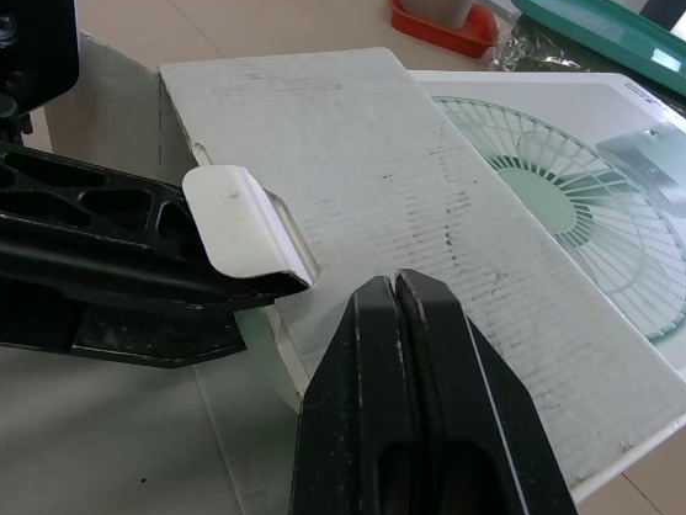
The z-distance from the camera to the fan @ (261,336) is 0.107 metres.
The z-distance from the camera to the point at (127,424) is 0.158 metres.
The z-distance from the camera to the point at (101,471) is 0.147 metres.
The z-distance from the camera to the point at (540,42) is 0.368 metres.
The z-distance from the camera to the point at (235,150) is 0.131 metres.
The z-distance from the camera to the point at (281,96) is 0.150 metres.
